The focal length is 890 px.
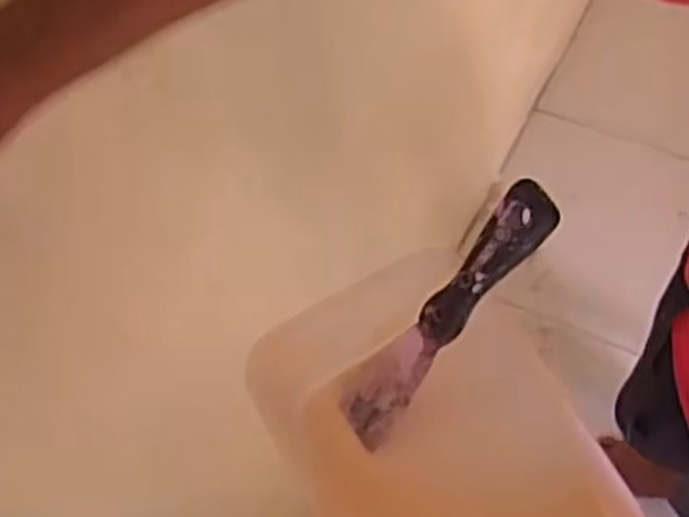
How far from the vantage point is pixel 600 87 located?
1663 mm

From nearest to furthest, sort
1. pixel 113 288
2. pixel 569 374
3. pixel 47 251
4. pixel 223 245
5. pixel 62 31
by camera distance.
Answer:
pixel 62 31 → pixel 47 251 → pixel 113 288 → pixel 223 245 → pixel 569 374

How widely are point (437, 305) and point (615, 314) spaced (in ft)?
3.623

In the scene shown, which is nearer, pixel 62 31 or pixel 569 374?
pixel 62 31

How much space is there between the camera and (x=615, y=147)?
162.9cm

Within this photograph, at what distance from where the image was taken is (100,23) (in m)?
0.400

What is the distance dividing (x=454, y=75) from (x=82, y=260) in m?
1.074

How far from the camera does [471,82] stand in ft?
5.504

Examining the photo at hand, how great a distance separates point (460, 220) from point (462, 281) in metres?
1.181

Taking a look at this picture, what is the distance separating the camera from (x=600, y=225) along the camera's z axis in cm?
154.4

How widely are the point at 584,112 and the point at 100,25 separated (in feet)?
4.610

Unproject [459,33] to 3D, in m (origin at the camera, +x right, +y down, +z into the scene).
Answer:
(0.213, -0.407, 1.633)

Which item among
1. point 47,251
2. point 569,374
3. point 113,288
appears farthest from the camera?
point 569,374

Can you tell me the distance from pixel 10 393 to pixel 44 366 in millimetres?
38

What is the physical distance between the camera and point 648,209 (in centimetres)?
154.4

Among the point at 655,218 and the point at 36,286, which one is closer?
the point at 36,286

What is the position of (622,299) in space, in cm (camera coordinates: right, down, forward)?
(47.8, 7.1, 148.6)

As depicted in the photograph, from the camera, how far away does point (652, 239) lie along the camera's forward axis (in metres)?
1.518

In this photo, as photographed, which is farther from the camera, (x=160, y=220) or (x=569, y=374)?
(x=569, y=374)

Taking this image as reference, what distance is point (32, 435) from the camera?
29.75 inches

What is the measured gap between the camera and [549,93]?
1695 mm

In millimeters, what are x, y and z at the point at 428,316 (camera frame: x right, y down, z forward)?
(45, 31, 463)

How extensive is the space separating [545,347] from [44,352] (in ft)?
3.078
